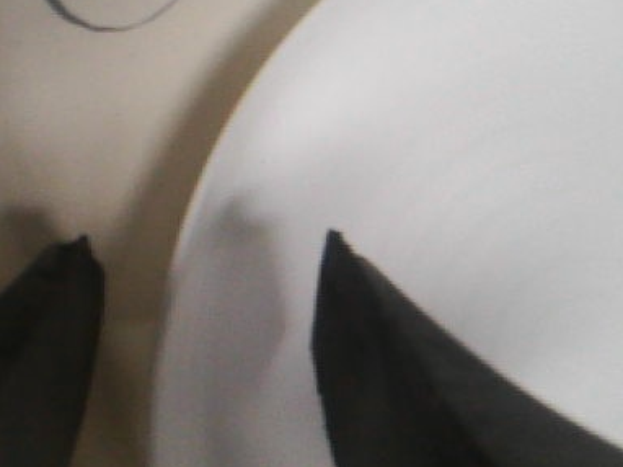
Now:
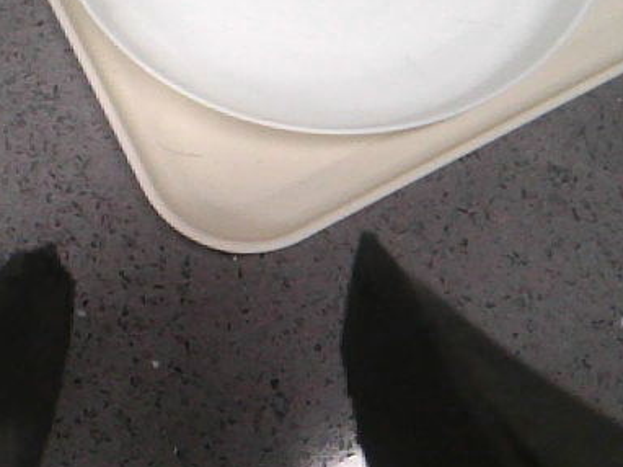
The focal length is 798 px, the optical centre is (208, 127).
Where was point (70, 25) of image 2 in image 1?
out of view
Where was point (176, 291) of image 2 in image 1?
out of view
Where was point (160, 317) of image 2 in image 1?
out of view
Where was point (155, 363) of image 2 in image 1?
out of view
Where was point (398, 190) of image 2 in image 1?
out of view
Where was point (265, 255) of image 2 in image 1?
out of view
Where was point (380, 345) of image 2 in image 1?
on the gripper
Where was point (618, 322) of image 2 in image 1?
out of view
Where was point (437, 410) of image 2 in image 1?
on the gripper
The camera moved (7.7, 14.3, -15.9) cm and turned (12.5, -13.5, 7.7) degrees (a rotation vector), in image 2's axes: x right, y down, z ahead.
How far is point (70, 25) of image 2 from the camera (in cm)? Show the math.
In image 1: out of view, so can't triangulate
Depth ≈ 25.2 cm
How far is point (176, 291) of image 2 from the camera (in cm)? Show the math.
In image 1: out of view, so can't triangulate
Depth ≈ 23.5 cm
